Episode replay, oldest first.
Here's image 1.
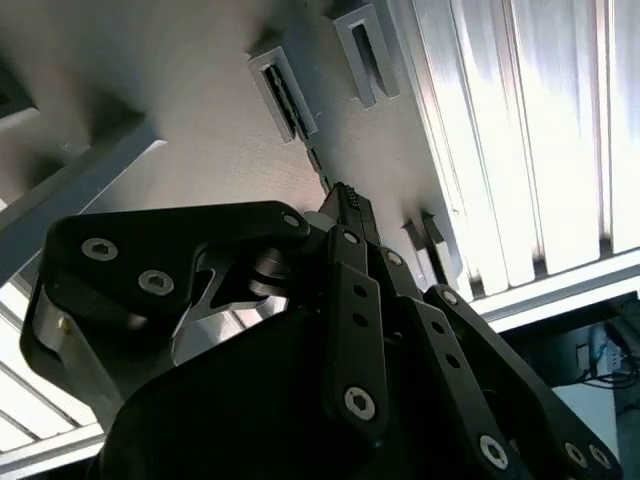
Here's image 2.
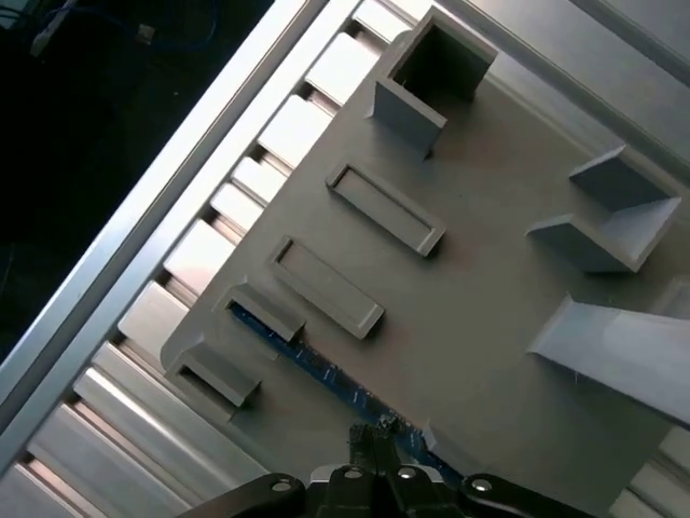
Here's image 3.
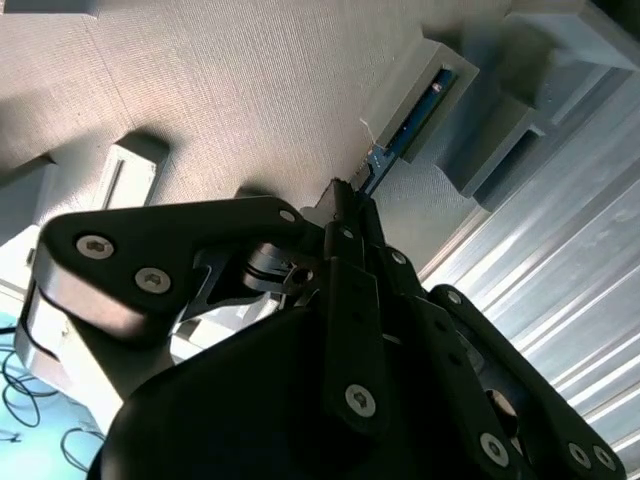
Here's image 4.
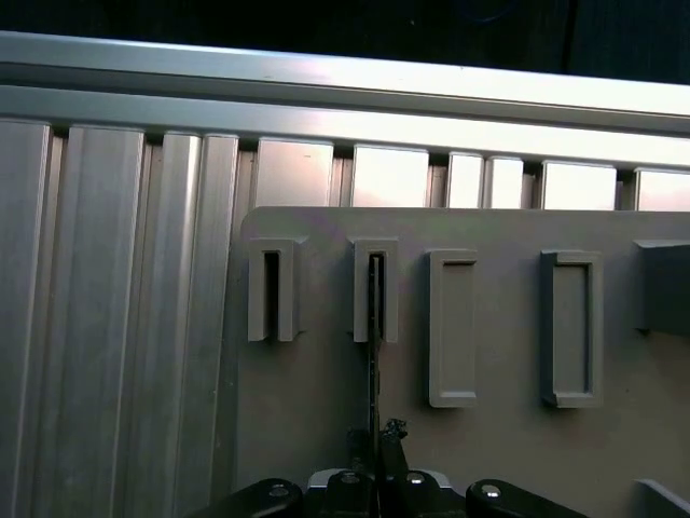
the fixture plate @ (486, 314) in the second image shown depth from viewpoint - 20.3 cm
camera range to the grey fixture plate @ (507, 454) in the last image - 16.9 cm
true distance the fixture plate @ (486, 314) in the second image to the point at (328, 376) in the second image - 8.0 cm
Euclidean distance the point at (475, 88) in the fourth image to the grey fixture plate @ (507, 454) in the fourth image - 14.9 cm
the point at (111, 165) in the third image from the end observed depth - 107.0 cm
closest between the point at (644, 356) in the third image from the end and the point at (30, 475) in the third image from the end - the point at (644, 356) in the third image from the end
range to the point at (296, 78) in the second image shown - 21.5 cm
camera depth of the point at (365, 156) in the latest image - 17.6 cm
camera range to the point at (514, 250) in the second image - 20.2 cm
